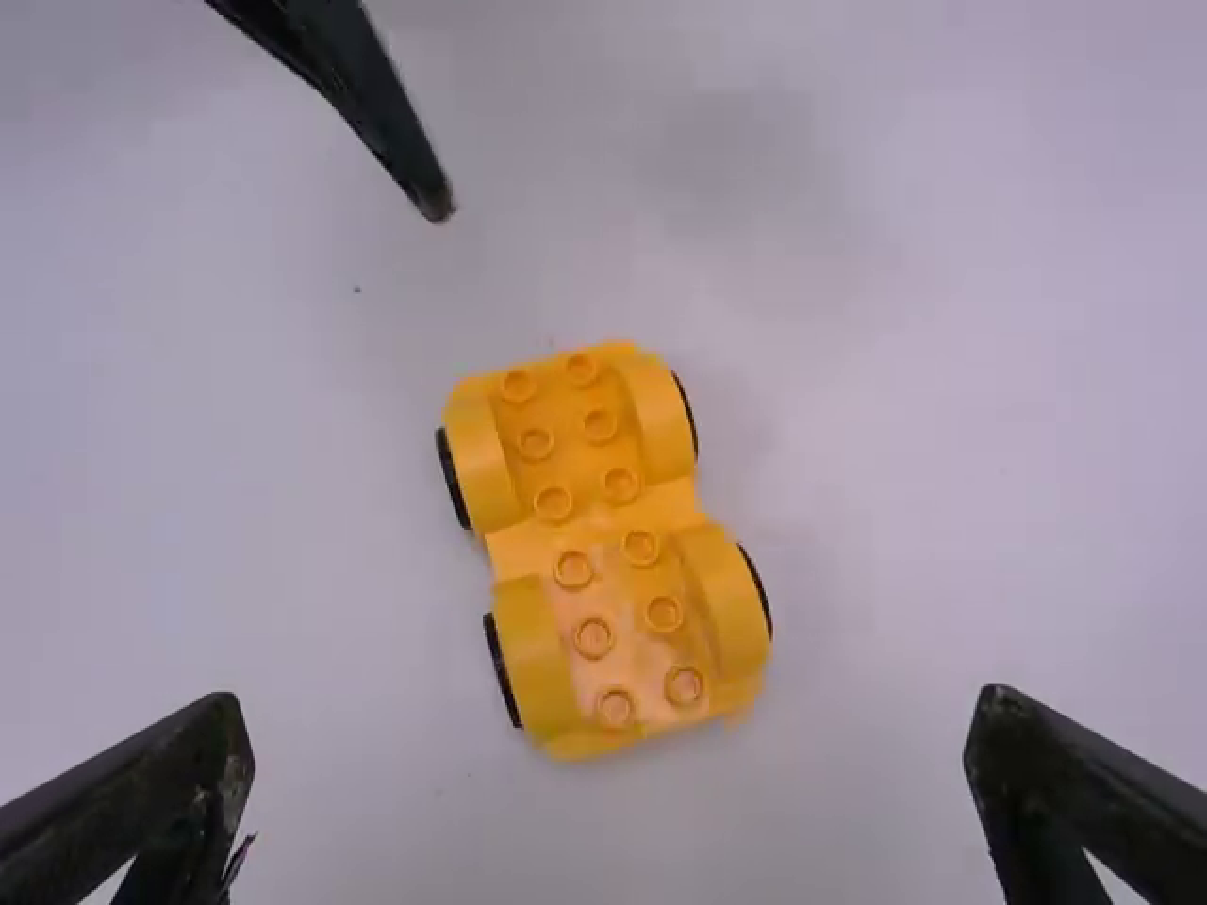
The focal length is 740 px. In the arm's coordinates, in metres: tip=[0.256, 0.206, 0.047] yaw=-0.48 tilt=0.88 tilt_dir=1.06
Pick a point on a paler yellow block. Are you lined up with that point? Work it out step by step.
Paler yellow block: at (630, 621)
Where the gripper would land, going straight down: (601, 757)
Gap right in the image ≈ 0.007 m
Gap up in the image ≈ 0.028 m
Image right, in the arm's axes = (cos(yaw), sin(yaw)) = (cos(-0.48), sin(-0.48)) = (0.887, -0.462)
Image up, in the arm's axes = (-sin(yaw), cos(yaw)) = (0.462, 0.887)
Move = gap right × image right + gap up × image up = 0.007 × (0.887, -0.462) + 0.028 × (0.462, 0.887) = (0.019, 0.022) m
New position = tip + move = (0.256, 0.206) + (0.019, 0.022) = (0.275, 0.228) m
Length of the move = √(0.019² + 0.022²) = 0.029 m
Lined up (within 0.02 m)? 0.029 ≥ 0.02, so no
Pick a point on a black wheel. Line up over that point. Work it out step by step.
Black wheel: at (442, 438)
Where the gripper would land, going straight down: (601, 757)
Gap right in the image ≈ -0.039 m
Gap up in the image ≈ 0.072 m
Image right, in the arm's axes = (cos(yaw), sin(yaw)) = (cos(-0.48), sin(-0.48)) = (0.887, -0.462)
Image up, in the arm's axes = (-sin(yaw), cos(yaw)) = (0.462, 0.887)
Move = gap right × image right + gap up × image up = -0.039 × (0.887, -0.462) + 0.072 × (0.462, 0.887) = (-0.001, 0.082) m
New position = tip + move = (0.256, 0.206) + (-0.001, 0.082) = (0.255, 0.288) m
Length of the move = √((-0.001)² + 0.082²) = 0.082 m
Lined up to begin with (within 0.02 m)? 0.082 ≥ 0.02, so no
